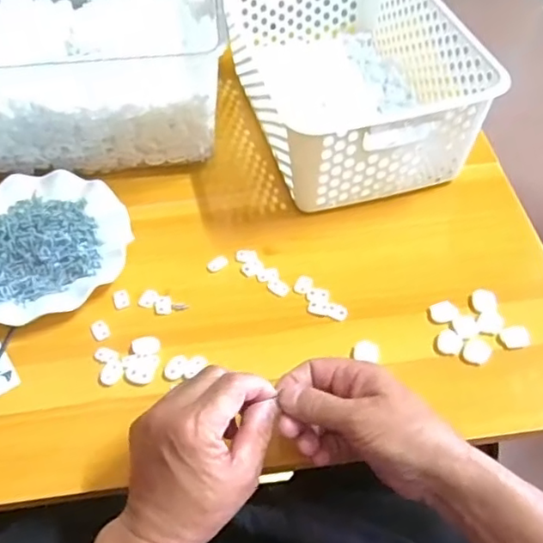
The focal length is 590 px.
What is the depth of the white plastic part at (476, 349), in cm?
50.2
